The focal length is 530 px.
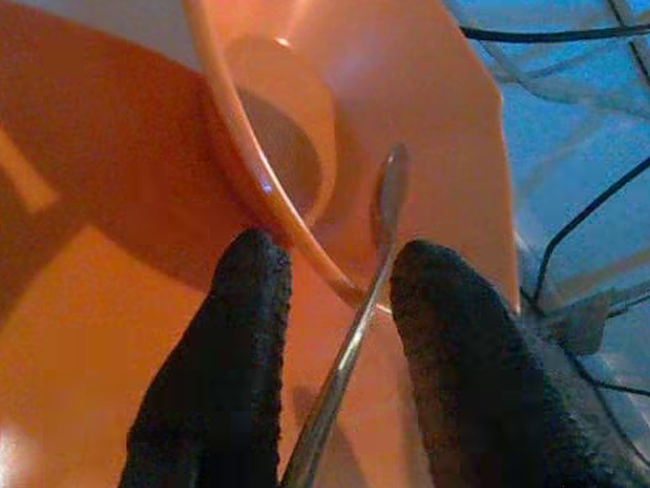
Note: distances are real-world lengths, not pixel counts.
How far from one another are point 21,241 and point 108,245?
0.070 ft

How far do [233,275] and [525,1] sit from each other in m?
0.423

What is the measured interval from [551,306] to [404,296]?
489mm

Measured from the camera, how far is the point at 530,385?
0.064 metres

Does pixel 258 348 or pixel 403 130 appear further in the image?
pixel 403 130

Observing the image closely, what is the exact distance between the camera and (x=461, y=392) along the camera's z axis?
0.068m

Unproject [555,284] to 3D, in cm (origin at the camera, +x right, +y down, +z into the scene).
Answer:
(23.0, 4.0, 54.0)

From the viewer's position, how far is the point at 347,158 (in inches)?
9.05

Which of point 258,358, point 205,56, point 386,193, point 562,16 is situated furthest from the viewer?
point 562,16

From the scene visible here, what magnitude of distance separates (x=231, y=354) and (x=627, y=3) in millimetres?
446

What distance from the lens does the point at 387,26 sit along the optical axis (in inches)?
9.06

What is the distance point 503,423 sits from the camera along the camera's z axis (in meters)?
0.062

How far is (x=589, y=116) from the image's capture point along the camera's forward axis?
46.1 centimetres

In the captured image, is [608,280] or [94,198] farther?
[608,280]

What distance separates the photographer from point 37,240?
0.365 feet

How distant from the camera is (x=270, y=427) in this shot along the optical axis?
6.6 centimetres

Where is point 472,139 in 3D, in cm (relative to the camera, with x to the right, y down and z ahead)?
(6.4, -4.6, 23.3)

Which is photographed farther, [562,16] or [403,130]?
[562,16]

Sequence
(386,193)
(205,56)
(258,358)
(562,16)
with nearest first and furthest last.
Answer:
(258,358)
(205,56)
(386,193)
(562,16)

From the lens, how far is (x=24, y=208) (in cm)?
11.1

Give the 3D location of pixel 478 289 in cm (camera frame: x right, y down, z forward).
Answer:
(2.3, 0.7, 8.1)

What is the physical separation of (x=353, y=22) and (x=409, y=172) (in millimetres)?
69
